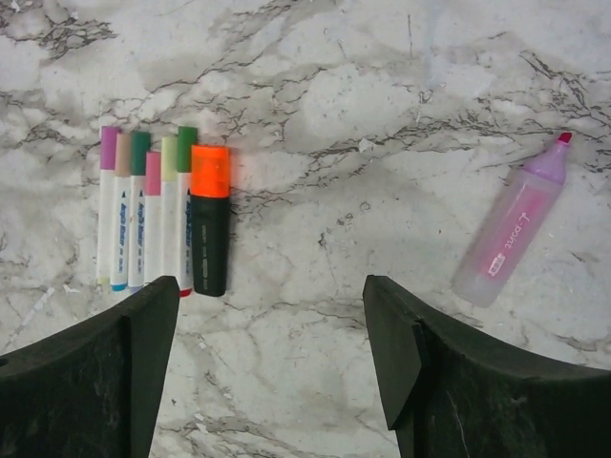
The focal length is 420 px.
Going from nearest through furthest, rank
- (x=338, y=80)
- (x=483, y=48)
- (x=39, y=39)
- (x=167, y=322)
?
(x=167, y=322) → (x=483, y=48) → (x=338, y=80) → (x=39, y=39)

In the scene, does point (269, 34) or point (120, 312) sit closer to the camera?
point (120, 312)

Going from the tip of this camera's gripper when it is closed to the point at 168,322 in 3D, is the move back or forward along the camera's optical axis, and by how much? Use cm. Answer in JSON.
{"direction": "back", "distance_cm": 1.8}

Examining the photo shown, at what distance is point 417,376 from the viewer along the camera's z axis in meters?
0.093

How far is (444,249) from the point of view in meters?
0.252

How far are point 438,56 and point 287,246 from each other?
0.146 m

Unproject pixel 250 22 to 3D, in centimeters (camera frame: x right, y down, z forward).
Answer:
(-3.4, -12.7, 25.3)

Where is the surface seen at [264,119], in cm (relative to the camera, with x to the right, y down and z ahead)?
(-2.6, -7.0, 26.4)

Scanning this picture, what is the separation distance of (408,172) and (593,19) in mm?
114

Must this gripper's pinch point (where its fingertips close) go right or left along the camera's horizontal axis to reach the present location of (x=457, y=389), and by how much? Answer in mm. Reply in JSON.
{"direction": "right", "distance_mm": 38}

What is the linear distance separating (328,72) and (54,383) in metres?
0.223

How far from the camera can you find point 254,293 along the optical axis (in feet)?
0.970

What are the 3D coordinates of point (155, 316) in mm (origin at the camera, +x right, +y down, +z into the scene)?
(-44, 26, 119)

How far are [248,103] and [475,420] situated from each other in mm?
237

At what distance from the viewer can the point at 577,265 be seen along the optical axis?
9.18 inches

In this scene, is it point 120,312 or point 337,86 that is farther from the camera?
point 337,86

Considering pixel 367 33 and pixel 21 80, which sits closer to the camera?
pixel 367 33

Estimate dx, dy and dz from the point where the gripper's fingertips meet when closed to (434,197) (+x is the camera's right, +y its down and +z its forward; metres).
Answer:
(0.088, -0.038, 0.098)

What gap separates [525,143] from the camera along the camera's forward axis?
227mm

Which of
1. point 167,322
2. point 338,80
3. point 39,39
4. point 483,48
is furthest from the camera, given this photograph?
point 39,39

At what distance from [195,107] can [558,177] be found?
8.76 inches

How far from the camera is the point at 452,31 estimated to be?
225 mm

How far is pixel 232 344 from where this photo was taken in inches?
12.25

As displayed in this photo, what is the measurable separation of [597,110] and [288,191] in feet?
0.569

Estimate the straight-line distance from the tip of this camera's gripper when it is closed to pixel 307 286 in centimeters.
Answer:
13.6

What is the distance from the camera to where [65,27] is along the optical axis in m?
0.291

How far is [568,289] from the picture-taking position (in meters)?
0.237
